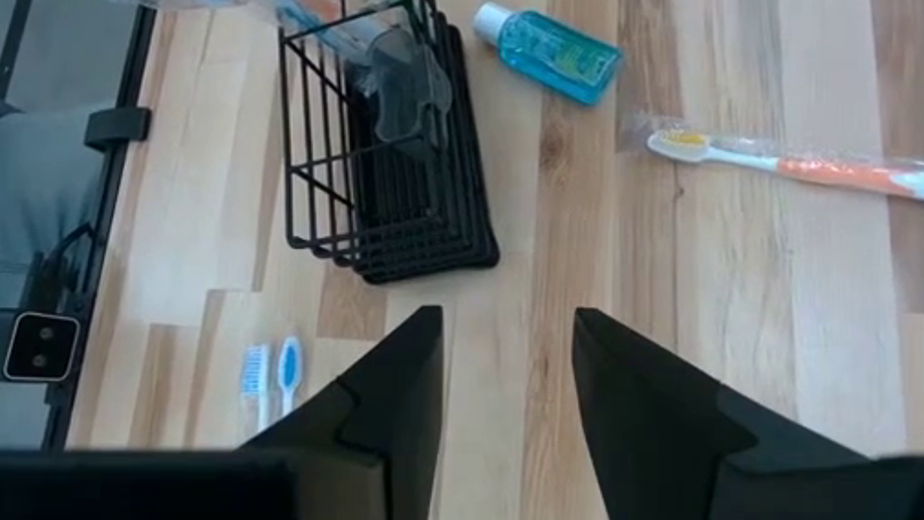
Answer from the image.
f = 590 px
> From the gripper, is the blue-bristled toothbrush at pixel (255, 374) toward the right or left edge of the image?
left
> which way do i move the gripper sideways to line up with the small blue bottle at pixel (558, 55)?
right
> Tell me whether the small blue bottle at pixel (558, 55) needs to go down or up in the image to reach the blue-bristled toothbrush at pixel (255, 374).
down
